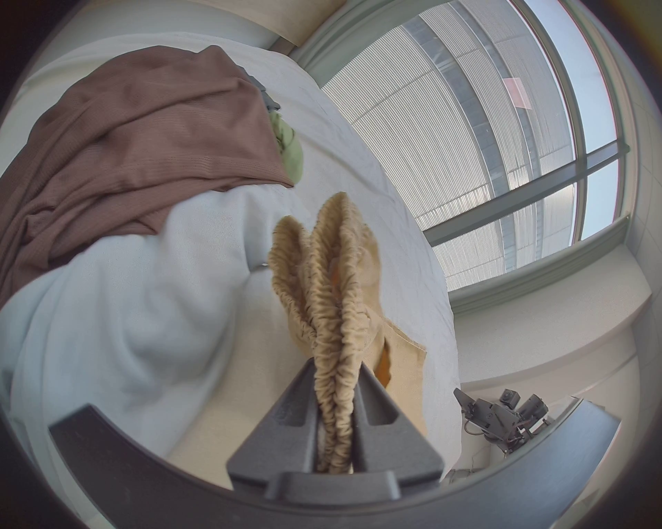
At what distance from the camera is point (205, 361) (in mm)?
100

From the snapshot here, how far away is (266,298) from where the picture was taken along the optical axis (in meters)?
0.173

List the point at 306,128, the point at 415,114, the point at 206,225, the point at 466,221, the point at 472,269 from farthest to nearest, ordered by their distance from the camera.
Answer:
1. the point at 472,269
2. the point at 466,221
3. the point at 415,114
4. the point at 306,128
5. the point at 206,225

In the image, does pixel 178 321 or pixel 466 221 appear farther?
pixel 466 221

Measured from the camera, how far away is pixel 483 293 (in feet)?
4.702

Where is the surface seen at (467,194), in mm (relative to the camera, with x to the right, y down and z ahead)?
(1007, -523, 1072)

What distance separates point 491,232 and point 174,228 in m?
1.768

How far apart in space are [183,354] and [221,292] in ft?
0.166

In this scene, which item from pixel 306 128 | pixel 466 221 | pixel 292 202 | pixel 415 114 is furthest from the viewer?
pixel 466 221

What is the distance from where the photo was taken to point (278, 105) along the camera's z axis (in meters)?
0.217

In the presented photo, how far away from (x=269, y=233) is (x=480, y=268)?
1.933 meters

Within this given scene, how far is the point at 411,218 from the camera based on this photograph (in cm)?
101.5

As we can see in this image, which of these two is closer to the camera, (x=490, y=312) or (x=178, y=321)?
(x=178, y=321)

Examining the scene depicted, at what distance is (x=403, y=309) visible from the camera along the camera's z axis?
0.423m

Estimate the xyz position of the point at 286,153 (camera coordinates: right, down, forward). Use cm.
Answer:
(-6.1, -15.2, 21.5)

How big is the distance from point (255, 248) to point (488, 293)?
6.877 feet

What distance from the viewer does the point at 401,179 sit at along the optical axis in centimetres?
111.2

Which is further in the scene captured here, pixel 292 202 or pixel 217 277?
pixel 292 202

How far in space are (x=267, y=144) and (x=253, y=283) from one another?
0.537 ft

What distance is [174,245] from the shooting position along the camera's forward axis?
0.306ft

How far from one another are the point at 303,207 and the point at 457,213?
1.455 meters

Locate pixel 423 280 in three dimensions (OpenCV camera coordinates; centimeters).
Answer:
(37.8, 6.3, 68.3)

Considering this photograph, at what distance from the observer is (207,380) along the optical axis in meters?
0.099
